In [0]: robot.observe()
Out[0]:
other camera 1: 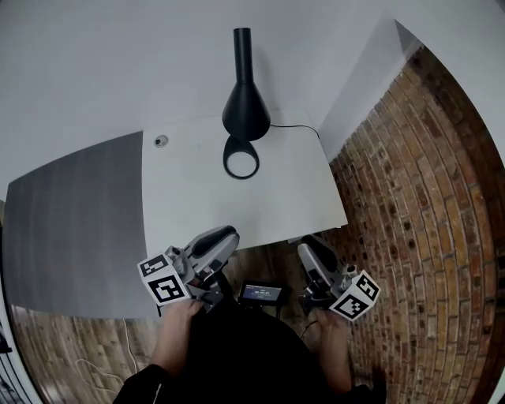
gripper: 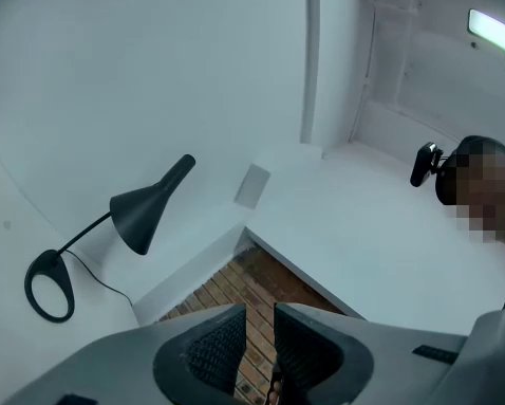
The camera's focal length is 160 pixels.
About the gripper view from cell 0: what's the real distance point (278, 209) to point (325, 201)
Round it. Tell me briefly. approx 0.28 metres
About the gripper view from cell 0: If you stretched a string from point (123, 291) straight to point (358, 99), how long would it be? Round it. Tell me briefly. About 2.12 metres.
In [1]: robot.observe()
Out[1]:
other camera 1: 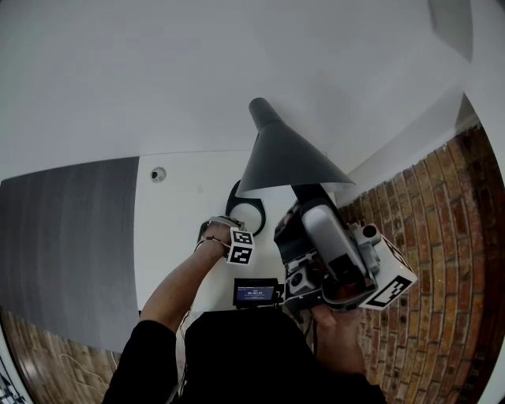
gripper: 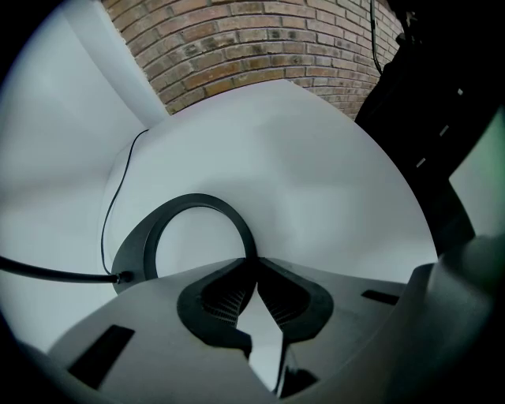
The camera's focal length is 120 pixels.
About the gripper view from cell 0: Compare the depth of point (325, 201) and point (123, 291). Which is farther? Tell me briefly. Farther: point (325, 201)
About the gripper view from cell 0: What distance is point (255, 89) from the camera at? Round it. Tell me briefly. Roughly 0.63 metres from the viewpoint.
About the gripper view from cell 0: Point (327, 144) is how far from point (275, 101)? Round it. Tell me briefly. Close to 0.69 metres.
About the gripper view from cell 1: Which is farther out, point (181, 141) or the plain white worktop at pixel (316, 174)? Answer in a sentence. Point (181, 141) is the more distant one.
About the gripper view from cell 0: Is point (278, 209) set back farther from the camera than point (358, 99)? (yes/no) no
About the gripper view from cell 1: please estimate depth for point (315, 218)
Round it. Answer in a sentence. I'd say 0.10 metres.
